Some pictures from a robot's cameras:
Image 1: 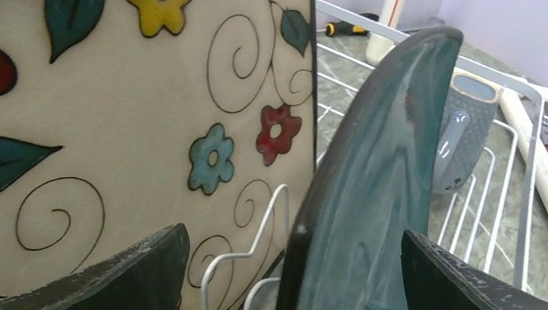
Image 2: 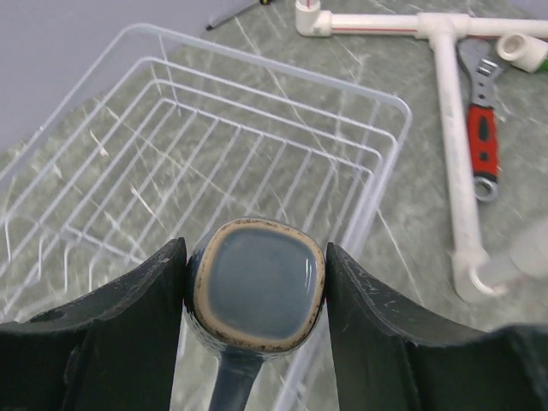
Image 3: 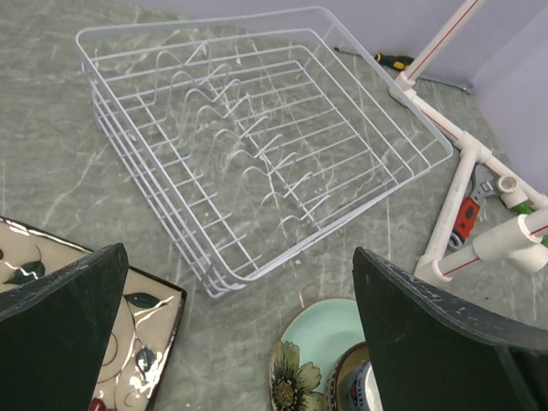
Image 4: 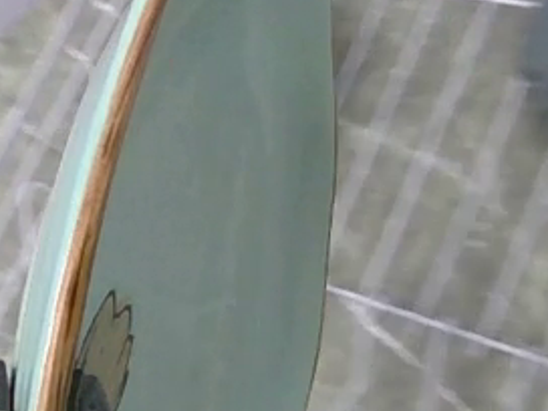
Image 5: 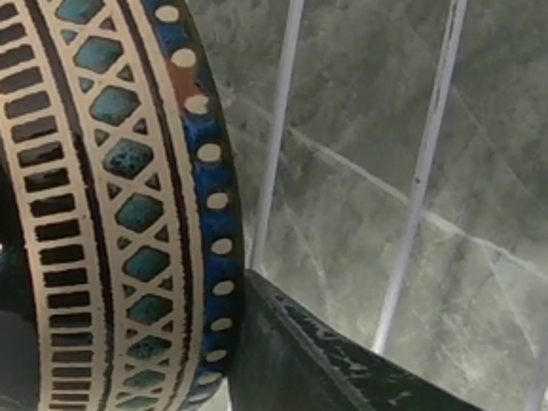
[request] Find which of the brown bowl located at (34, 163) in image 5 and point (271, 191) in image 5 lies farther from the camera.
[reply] Point (271, 191) in image 5
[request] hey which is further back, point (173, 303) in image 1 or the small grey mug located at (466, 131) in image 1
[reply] The small grey mug located at (466, 131) in image 1
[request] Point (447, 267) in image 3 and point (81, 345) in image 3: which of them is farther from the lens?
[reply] Point (447, 267) in image 3
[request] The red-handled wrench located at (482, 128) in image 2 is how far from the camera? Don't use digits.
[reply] Forty-three centimetres
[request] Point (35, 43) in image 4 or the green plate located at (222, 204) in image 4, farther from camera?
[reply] Point (35, 43) in image 4
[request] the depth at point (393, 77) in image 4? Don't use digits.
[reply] Fifty-five centimetres
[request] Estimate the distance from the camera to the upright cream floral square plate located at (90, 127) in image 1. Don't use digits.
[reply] Fifteen centimetres
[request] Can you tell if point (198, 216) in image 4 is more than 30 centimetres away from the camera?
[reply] No
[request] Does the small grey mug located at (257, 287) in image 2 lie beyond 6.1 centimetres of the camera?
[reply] Yes
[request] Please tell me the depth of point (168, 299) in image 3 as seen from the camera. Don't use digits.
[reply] Thirty-seven centimetres
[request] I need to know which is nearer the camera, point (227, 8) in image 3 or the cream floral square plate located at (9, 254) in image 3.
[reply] The cream floral square plate located at (9, 254) in image 3
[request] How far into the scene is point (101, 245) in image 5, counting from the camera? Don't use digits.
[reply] Twelve centimetres
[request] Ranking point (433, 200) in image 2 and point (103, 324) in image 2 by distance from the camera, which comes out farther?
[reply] Point (433, 200) in image 2
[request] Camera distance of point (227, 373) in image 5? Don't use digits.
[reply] Fifteen centimetres
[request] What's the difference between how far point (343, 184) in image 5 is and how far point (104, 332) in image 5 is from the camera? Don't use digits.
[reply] Eight centimetres
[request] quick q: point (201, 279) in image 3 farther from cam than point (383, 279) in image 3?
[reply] Yes
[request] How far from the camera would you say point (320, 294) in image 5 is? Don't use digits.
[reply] Twenty-one centimetres
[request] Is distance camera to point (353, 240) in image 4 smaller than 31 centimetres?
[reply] No
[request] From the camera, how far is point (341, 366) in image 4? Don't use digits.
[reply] Forty-eight centimetres
